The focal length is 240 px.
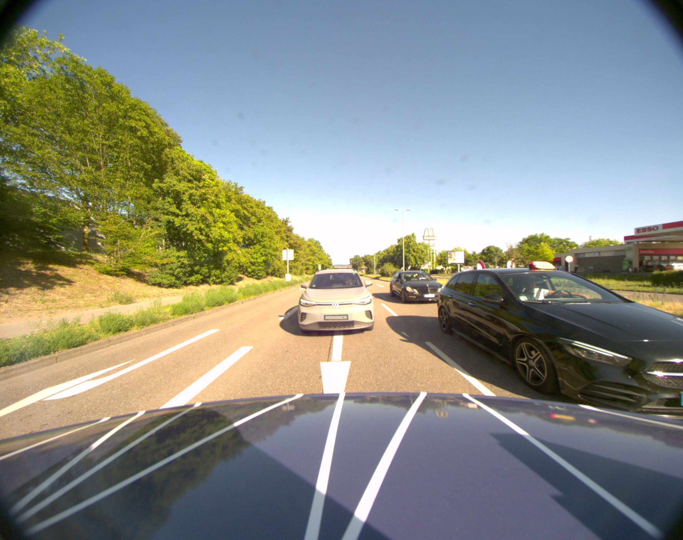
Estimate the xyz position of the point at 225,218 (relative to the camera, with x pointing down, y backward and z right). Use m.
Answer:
(-3.89, -17.16, -8.40)

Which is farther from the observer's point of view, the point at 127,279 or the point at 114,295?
the point at 127,279

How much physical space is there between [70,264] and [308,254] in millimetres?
53531

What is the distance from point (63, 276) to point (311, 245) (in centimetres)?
6656

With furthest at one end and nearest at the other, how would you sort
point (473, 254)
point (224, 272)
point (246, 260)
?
point (473, 254), point (246, 260), point (224, 272)

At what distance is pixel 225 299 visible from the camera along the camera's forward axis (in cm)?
1139

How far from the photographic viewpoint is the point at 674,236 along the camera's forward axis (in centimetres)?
2997

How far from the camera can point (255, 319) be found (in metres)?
8.88

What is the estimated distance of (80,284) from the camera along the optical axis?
36.2ft

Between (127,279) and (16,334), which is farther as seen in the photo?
(127,279)

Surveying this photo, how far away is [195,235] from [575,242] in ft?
279

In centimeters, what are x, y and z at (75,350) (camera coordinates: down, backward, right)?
(156, -486, -542)

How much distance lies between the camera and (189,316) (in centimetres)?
855

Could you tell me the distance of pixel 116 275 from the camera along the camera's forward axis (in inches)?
512

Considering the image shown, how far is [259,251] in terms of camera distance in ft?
94.4

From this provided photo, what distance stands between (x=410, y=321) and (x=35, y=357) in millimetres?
8423

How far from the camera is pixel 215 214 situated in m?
16.3

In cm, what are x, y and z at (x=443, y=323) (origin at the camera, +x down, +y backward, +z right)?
(118, -564, 237)

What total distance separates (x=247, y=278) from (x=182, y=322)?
68.5 ft

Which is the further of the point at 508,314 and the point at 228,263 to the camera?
the point at 228,263

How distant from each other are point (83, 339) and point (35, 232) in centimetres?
956

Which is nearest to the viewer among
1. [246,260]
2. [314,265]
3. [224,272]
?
[224,272]

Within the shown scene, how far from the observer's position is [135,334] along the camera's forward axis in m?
6.42
